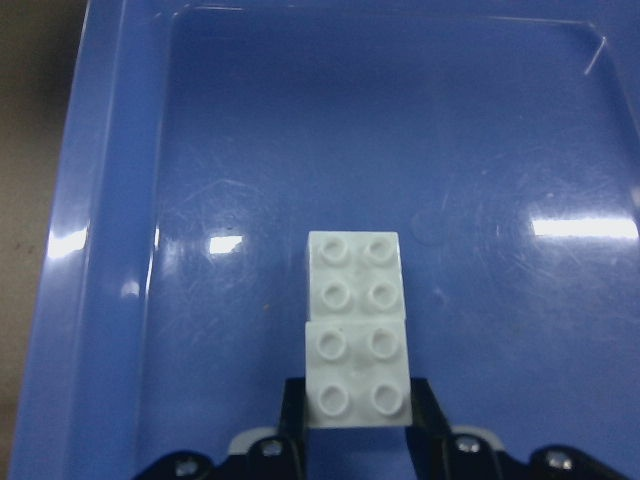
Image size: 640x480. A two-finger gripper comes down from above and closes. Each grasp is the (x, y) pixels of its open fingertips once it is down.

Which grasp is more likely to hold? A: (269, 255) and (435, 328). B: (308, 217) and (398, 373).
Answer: A

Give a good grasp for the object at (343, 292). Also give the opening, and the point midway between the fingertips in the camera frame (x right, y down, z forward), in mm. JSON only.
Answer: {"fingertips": [[272, 327], [426, 330]], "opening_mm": 55, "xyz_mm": [9, 33, 165]}

